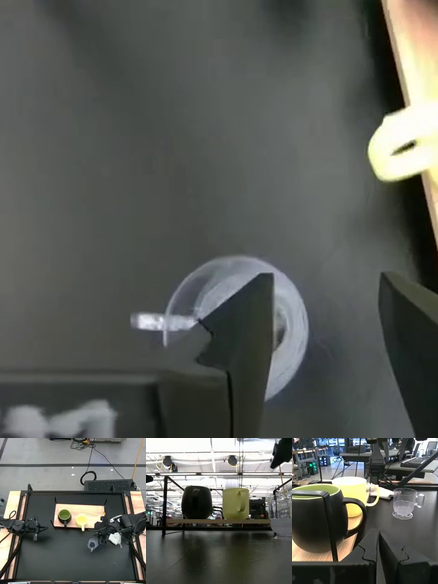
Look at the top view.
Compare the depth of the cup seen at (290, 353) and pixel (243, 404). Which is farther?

The cup seen at (290, 353) sits farther back.

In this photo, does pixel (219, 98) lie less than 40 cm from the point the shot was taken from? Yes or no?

yes

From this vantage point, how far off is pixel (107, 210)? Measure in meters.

Approximately 0.316 m.

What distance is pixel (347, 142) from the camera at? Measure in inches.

The camera is 11.2 in from pixel (347, 142).

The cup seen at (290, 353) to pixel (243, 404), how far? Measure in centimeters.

~20.2 cm

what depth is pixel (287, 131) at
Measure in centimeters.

The depth is 29.7 cm.

